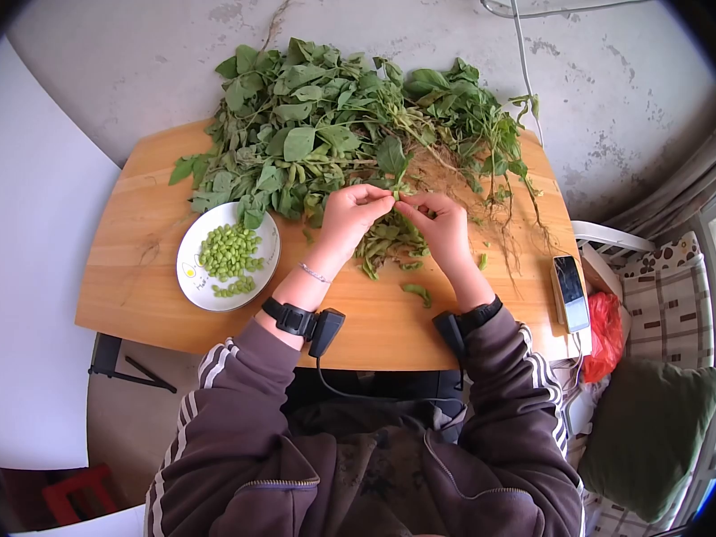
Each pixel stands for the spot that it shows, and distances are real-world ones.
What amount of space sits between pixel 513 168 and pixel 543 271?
21.1cm

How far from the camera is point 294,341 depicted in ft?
1.155

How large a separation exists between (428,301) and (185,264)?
42.5 centimetres

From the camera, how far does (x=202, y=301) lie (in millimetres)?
406

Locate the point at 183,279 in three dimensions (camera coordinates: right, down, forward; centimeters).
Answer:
(-30.6, 1.6, 41.5)

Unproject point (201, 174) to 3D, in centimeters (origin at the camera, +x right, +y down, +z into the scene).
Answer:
(-34.3, -21.3, 51.5)

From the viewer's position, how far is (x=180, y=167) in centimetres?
52.0

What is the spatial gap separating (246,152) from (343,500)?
1.788ft

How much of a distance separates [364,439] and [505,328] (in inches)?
9.46

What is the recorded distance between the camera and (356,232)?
365 millimetres

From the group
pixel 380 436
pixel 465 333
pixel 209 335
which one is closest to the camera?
pixel 380 436

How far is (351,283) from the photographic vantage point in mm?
445

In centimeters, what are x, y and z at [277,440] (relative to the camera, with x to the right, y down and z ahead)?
(-9.2, 20.0, 26.5)

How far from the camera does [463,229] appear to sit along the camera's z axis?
35.5 cm

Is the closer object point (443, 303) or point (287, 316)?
point (287, 316)

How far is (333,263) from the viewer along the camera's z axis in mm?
362

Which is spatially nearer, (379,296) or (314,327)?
(314,327)

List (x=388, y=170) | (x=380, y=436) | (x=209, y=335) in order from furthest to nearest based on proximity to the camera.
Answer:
(x=388, y=170)
(x=209, y=335)
(x=380, y=436)

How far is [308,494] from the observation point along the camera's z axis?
160 mm

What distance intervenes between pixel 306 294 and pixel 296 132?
273mm

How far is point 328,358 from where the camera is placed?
0.407 metres

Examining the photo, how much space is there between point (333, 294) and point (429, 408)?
0.316 metres

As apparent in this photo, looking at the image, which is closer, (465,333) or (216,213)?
(465,333)
